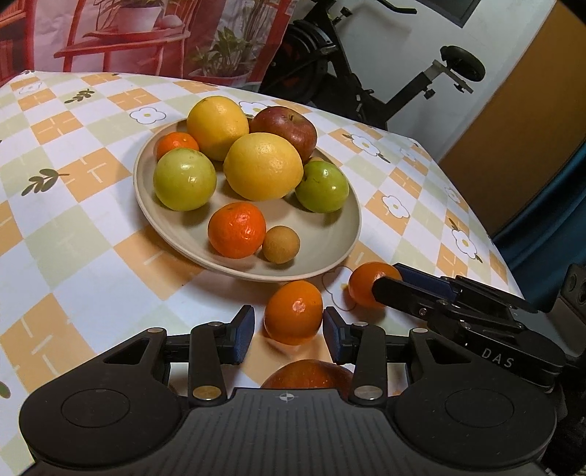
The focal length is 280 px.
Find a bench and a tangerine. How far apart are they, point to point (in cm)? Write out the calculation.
Bench: pixel (74, 257), depth: about 14.4 cm
Tangerine: pixel (293, 317), depth: about 14.2 cm
Gap across the image: about 15.1 cm
Depth gap = 14.4 - 14.2 = 0.2 cm
Straight-line distance = sqrt(gap across the image^2 + depth gap^2) = sqrt(15.1^2 + 0.2^2) = 15.1 cm
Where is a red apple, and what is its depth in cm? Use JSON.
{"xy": [284, 125], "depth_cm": 22.6}
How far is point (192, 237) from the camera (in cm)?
18.6
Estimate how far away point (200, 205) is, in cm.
19.0
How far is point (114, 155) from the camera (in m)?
0.208
